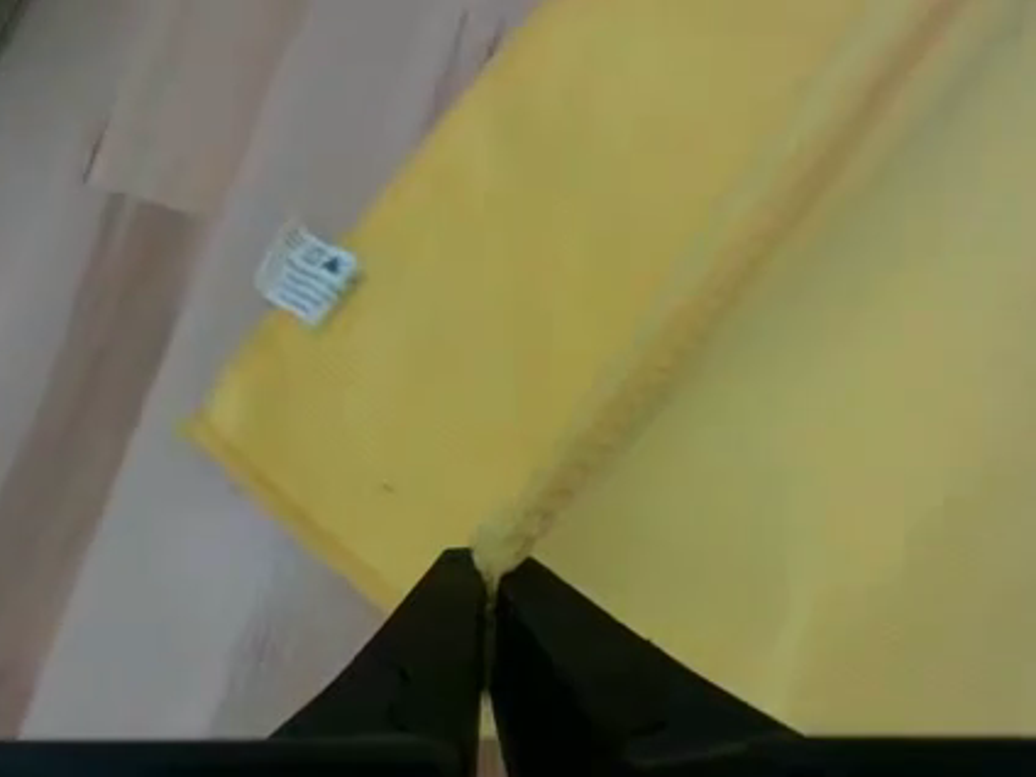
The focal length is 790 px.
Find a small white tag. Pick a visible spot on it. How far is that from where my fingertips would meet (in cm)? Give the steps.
Where the fingertips would meet: pixel (476, 584), depth ≈ 11.0 cm
Small white tag: pixel (306, 274), depth ≈ 20.2 cm
Ahead = object depth − fingertip depth = 20.2 − 11.0 = 9.2 cm
Right of the fingertips ≈ -3.5 cm
Down from the fingertips ≈ -6.3 cm
Total distance = √(ahead² + right² + down²) = √(9.2² + (-3.5)² + (-6.3)²) = 11.7 cm
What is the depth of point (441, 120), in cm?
20.8
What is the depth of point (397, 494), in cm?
19.2
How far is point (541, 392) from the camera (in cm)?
19.4
